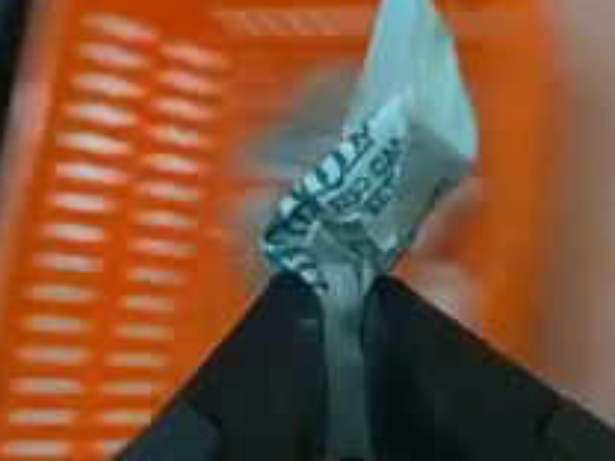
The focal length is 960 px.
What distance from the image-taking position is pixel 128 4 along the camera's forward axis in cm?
21.6

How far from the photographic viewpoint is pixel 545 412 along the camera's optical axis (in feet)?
0.244

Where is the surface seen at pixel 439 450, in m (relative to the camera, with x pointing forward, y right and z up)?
(0.074, 0.010, -0.016)

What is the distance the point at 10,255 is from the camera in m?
0.205

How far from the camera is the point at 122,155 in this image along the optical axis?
22.3 cm

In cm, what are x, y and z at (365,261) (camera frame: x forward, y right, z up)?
(10.5, 0.6, -0.3)

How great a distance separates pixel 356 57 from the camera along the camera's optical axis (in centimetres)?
22.4

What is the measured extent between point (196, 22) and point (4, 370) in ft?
0.302

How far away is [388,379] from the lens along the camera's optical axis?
87 mm

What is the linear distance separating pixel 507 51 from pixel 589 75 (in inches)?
2.16

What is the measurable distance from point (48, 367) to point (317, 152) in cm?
7.8

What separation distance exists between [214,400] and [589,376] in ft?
0.446

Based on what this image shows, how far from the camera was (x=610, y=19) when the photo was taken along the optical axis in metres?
0.201

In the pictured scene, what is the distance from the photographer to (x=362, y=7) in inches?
7.97

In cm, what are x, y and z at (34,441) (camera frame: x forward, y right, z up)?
(21.5, -6.1, -4.7)

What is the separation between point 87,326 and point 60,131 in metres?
0.046

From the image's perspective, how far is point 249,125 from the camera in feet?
0.784
